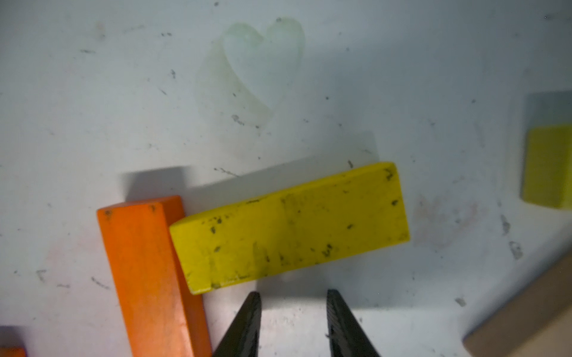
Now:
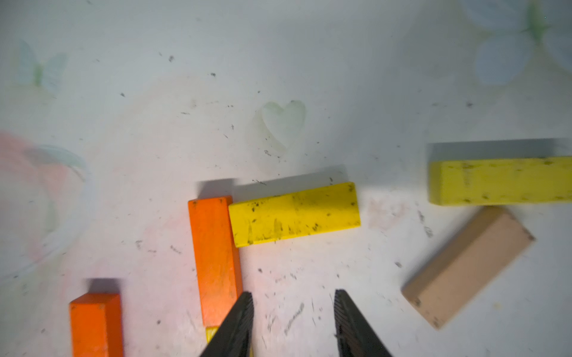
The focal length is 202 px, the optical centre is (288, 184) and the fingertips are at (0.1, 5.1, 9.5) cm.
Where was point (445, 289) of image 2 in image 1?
out of view
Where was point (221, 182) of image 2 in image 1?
[162, 173]
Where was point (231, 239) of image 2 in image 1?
[178, 276]
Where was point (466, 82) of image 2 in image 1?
out of view
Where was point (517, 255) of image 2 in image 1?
out of view
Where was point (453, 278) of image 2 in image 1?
out of view
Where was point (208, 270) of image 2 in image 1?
[142, 325]
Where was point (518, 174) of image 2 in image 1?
out of view
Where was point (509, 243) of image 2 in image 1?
out of view
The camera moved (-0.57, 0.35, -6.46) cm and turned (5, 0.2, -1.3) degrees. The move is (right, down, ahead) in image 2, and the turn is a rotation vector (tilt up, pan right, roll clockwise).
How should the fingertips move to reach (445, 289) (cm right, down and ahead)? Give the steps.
Match in image 1: out of view, so can't triangulate
Estimated depth ≈ 14.0 cm
Right of the camera ≈ 10.9 cm
Down from the camera ≈ 6.8 cm
Offset = (right, down, depth) − fingertips = (10.9, 6.8, 14.0) − (0.1, 5.1, 9.5) = (10.8, 1.7, 4.5) cm
Between the fingers? no
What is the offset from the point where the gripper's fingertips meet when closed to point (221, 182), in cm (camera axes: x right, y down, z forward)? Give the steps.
Match in image 1: (162, 173)
Lens distortion: small
Corrected for the turn = (162, 173) rotated by (-5, -0.2, 1.3) degrees = (161, 188)
Disparity in x = 161 − 221 = -60 px
Pixels from centre = 161 − 288 = -127 px
Depth = (focal length × move right − pixels from centre × move ahead) ÷ disparity = (202 × (-0.57) − (-127) × (-6.46)) ÷ (-60) = (-115.14 − 820.42) ÷ (-60) = -935.56 ÷ (-60) = 15.6 cm
Right of the camera = (x − centre x) × depth ÷ focal length = (221 − 288) × 15.6 ÷ 202 = -5.2 cm
Down from the camera = (y − centre y) × depth ÷ focal length = (182 − 184) × 15.6 ÷ 202 = -0.2 cm
Offset = (right, down, depth) − fingertips = (-5.2, -0.2, 15.6) − (0.1, 5.1, 9.5) = (-5.3, -5.3, 6.1) cm
Between the fingers? no
